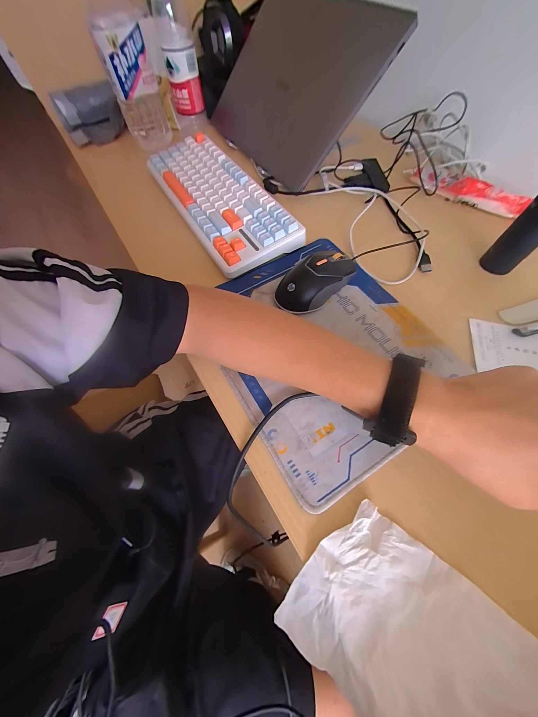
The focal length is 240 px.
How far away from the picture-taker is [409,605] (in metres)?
0.187

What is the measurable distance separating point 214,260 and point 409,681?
46.6cm

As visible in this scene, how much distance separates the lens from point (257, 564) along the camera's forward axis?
0.719m

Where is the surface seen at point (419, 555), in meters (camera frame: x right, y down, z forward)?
(0.124, 0.165, 0.200)

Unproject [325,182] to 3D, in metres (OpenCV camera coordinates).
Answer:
(0.102, -0.317, 0.446)

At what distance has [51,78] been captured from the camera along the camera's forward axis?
62.6 cm

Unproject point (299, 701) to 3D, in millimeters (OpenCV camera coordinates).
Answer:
(41, 463, 317)

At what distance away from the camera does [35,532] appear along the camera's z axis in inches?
7.97

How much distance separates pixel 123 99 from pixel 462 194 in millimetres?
684

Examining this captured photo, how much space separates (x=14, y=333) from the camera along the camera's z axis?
0.580ft

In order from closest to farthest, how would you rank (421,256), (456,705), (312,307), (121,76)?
(456,705)
(312,307)
(421,256)
(121,76)

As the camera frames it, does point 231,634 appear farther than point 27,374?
Yes

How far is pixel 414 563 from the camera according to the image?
0.197 meters

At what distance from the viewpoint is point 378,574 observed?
0.190 m

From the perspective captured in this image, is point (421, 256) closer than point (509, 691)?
No

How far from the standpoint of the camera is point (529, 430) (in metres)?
0.155

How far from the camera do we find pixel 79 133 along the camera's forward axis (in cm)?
61.0

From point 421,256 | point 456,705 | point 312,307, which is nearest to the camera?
point 456,705

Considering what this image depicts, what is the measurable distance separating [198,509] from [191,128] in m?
0.892

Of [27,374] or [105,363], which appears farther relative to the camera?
[105,363]

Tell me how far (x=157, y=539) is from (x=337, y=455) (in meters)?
0.314

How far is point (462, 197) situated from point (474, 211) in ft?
0.104

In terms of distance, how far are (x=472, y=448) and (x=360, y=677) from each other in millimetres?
185
